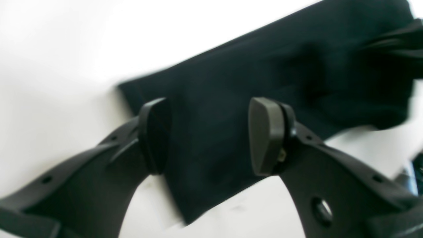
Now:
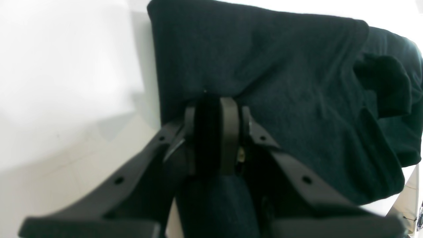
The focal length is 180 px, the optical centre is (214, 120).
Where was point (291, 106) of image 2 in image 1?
[220, 120]
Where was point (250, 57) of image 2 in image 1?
[180, 102]
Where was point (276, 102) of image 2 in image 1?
[206, 122]
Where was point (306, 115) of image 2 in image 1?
[235, 121]
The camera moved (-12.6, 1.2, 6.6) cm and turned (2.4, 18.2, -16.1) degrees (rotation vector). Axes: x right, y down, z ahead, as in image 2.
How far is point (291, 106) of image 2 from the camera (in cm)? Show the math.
Match in image 1: (220, 120)
Lens distortion: small
With the camera's turn undone = (220, 120) rotated by (-2.4, -18.2, 16.1) degrees = (161, 121)
Disparity in x = 161 - 291 = -130 px
Pixels from centre = 161 - 214 = -53 px
Depth = (focal length * move right - pixels from centre * move ahead) / disparity = (180 * (-12.6) - (-53) * 6.6) / (-130) = (-2268 - (-349.8)) / (-130) = -1918.2 / (-130) = 14.8 cm
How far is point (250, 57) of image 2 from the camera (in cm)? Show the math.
Match in image 1: (180, 102)
Lens distortion: small
With the camera's turn undone = (180, 102) rotated by (-2.4, -18.2, 16.1) degrees = (122, 90)
Disparity in x = 122 - 250 = -128 px
Pixels from centre = 122 - 214 = -92 px
Depth = (focal length * move right - pixels from centre * move ahead) / disparity = (180 * (-12.6) - (-92) * 6.6) / (-128) = (-2268 - (-607.2)) / (-128) = -1660.8 / (-128) = 13.0 cm
